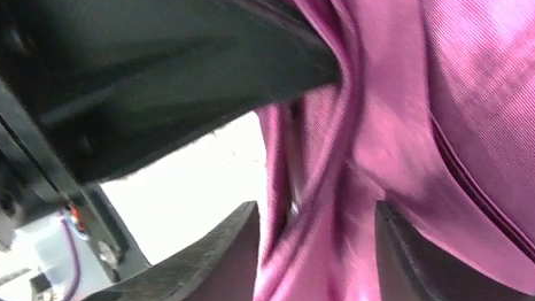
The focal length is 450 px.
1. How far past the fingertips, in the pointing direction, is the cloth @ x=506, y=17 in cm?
1.1
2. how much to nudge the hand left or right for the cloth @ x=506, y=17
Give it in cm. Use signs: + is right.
4.7
